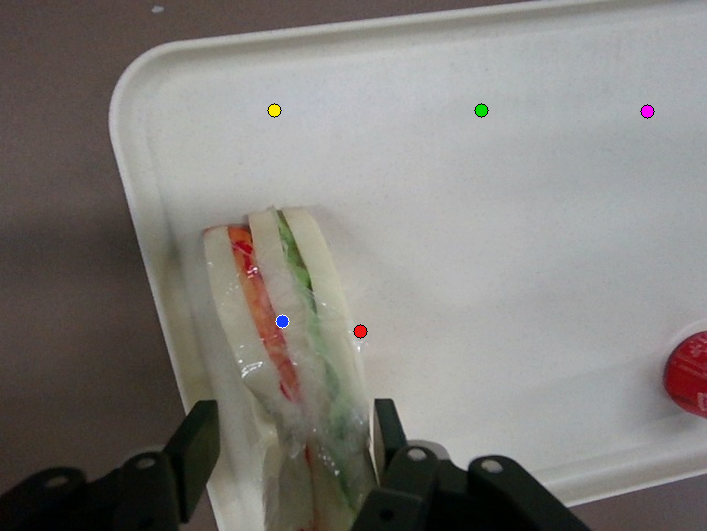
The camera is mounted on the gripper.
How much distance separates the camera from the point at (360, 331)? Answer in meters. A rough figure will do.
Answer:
Approx. 0.22 meters.
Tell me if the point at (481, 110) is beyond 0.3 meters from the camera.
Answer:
No.
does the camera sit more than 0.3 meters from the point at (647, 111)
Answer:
No.
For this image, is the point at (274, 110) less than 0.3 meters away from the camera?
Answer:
Yes.
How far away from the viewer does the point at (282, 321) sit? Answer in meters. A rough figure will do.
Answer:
Approx. 0.16 meters.
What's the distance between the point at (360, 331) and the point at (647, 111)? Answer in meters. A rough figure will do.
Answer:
Approx. 0.18 meters.
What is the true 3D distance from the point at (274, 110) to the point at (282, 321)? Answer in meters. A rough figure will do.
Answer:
Approx. 0.09 meters.
